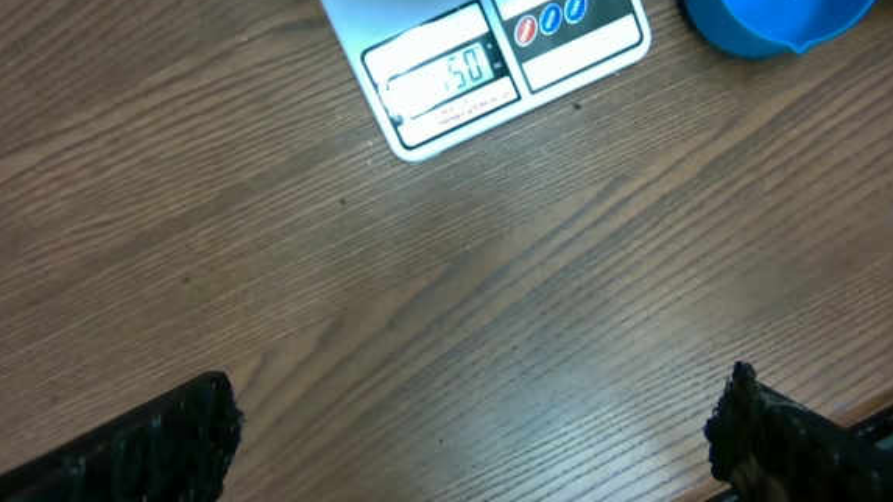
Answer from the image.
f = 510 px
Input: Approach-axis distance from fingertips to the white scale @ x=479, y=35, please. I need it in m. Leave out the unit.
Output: 0.208
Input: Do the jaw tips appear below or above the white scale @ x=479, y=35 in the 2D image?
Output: below
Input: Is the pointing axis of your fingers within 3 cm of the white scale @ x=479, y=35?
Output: nope
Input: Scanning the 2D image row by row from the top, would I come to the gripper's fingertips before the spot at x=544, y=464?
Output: yep
